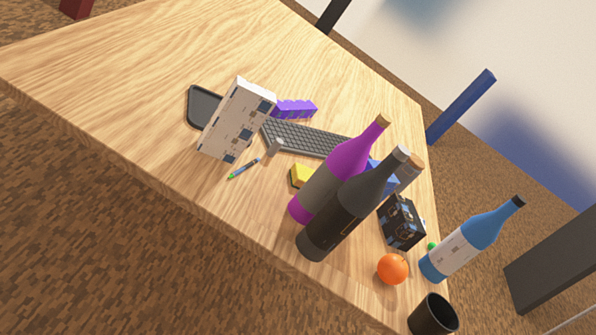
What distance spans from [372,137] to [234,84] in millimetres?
292

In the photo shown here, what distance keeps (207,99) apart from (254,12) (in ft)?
2.718

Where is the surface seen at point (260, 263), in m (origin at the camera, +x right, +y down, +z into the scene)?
(-0.159, 0.408, 1.833)

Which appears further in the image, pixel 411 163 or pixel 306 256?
pixel 411 163

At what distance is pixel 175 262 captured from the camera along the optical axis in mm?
1594

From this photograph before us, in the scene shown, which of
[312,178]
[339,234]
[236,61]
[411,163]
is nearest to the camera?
[339,234]

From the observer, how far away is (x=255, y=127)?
91.0 centimetres

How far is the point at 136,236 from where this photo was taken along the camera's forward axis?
1576mm

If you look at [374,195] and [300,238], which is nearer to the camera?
[374,195]

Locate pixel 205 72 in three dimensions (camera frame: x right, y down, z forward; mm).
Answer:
(-257, -264, 1195)

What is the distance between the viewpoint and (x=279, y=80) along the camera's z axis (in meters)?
1.440

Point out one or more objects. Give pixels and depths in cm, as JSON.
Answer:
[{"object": "pen", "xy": [244, 168], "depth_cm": 96.8}, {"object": "bottle", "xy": [336, 171], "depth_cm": 87.7}]

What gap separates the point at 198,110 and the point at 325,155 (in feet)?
1.251

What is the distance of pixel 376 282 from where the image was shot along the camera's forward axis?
0.968 m

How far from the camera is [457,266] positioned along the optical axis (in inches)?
41.80

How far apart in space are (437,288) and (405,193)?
36.8 cm

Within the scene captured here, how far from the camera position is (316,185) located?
2.984ft

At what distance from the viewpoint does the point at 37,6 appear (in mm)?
2205
